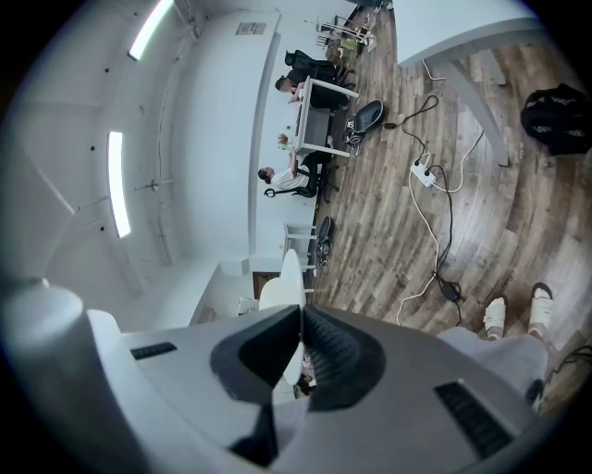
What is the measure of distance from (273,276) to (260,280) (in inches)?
12.33

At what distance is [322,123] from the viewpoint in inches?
84.54

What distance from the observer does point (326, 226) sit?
226.9cm

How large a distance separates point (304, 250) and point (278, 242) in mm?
595

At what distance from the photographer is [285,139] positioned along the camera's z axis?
2143 millimetres

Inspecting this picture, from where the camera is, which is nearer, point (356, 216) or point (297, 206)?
point (356, 216)

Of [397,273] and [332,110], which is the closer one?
[397,273]

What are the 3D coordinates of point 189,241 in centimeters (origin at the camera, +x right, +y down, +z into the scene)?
(-240.7, 10.7, 254.3)

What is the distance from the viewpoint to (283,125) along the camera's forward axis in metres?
2.069

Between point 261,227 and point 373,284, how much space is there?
86.90 inches

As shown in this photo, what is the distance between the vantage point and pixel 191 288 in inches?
81.81

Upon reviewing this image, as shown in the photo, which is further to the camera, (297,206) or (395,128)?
(297,206)

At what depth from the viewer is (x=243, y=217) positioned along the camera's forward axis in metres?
2.572

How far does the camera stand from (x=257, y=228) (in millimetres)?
2725

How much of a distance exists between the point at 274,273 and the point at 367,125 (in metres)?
3.044

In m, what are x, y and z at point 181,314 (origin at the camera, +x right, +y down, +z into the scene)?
(-1.911, 1.250, 1.664)

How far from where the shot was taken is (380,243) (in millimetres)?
1199
